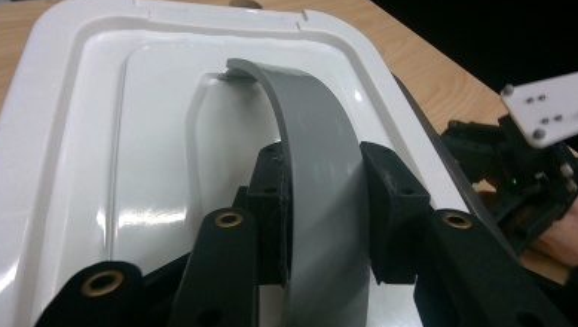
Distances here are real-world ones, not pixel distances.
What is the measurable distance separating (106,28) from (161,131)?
79 millimetres

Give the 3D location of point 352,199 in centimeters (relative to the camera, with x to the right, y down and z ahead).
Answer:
(1.7, 0.9, 8.3)

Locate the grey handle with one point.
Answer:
(314, 143)

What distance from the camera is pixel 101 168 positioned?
0.114 metres

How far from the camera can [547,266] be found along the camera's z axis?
0.283 meters

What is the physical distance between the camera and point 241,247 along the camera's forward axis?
62 mm

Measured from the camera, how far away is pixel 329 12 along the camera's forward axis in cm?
52.2

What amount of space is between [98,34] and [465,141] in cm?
27.8

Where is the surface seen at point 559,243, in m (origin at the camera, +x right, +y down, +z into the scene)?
(0.214, 0.063, 0.250)

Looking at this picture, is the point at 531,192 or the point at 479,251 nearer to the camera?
the point at 479,251

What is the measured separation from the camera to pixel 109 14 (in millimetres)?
165

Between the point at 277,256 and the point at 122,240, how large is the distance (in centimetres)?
5.5

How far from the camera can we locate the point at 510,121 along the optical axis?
237mm

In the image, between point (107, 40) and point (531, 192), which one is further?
point (531, 192)

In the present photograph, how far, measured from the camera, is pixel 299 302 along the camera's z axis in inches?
2.94

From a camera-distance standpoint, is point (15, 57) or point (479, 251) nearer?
point (479, 251)

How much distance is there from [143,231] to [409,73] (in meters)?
0.456

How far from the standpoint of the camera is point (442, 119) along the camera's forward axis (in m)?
0.423
